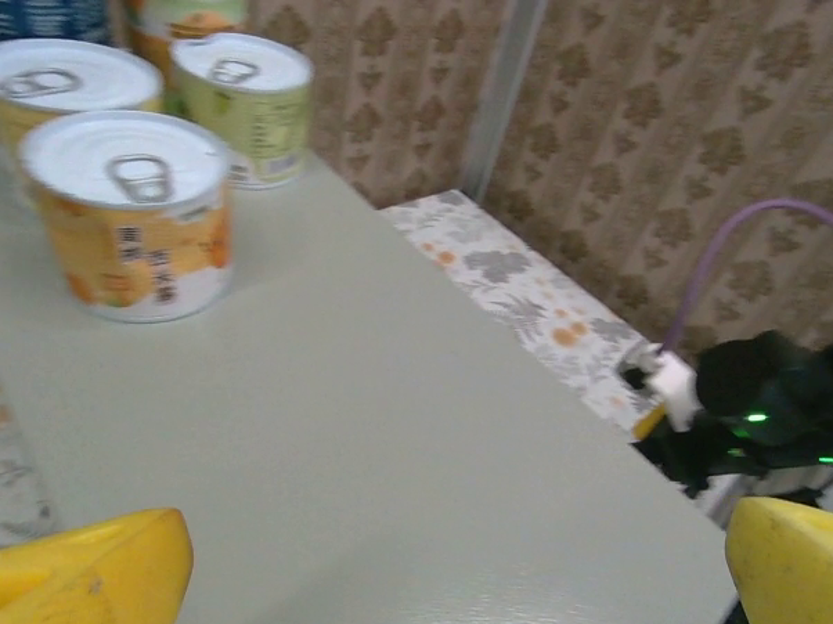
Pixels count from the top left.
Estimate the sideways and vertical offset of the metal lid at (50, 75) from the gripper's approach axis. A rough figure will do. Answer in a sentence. Move 188 millimetres left and 71 millimetres up.
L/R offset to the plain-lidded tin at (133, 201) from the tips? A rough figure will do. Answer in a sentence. I'd say 121 millimetres left.
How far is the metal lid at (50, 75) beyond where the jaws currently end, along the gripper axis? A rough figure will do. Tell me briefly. Estimated 206 millimetres.
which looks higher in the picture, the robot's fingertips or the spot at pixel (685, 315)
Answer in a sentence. The spot at pixel (685, 315) is higher in the picture.
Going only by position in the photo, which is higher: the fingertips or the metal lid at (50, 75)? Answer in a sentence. In the photo, the metal lid at (50, 75) appears higher than the fingertips.
